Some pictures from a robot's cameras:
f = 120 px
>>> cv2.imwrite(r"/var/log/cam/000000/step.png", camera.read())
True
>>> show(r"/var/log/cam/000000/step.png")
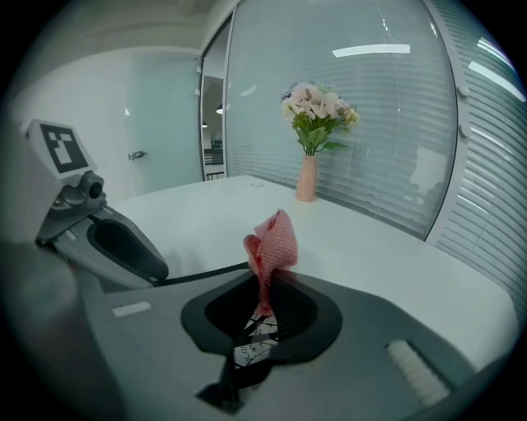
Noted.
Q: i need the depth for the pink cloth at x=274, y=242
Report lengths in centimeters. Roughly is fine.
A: Along the camera's viewing axis, the pink cloth at x=274, y=242 is 10 centimeters out.
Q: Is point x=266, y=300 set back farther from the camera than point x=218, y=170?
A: No.
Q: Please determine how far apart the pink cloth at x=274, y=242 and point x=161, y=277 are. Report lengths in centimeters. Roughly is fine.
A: The real-world distance between the pink cloth at x=274, y=242 and point x=161, y=277 is approximately 13 centimeters.
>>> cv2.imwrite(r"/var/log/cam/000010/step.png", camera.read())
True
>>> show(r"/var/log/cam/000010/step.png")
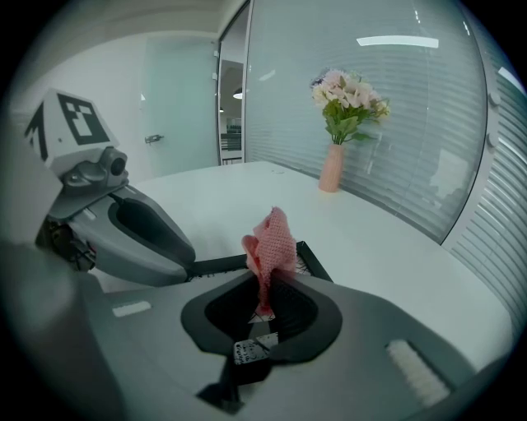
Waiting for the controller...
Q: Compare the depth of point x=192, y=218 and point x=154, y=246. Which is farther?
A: Of point x=192, y=218 and point x=154, y=246, the more distant from the viewpoint is point x=192, y=218.
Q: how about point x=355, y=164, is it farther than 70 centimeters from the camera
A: No.
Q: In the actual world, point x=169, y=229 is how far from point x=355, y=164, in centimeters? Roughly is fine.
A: The estimated distance from point x=355, y=164 to point x=169, y=229 is 45 centimeters.
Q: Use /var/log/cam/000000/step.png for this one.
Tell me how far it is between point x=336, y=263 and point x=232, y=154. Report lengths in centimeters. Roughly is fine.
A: A string stretched from point x=336, y=263 to point x=232, y=154 would measure 82 centimeters.
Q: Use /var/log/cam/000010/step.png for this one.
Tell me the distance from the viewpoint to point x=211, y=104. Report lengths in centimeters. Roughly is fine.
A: The distance from the camera to point x=211, y=104 comes out to 121 centimeters.
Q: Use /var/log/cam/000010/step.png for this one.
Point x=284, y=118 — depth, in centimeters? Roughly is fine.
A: The camera depth at point x=284, y=118 is 48 centimeters.
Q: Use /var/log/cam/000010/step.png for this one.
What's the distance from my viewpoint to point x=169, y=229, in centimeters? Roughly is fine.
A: Along the camera's viewing axis, point x=169, y=229 is 11 centimeters out.
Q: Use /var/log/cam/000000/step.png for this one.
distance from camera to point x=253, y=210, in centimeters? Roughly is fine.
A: The image puts point x=253, y=210 at a depth of 29 centimeters.
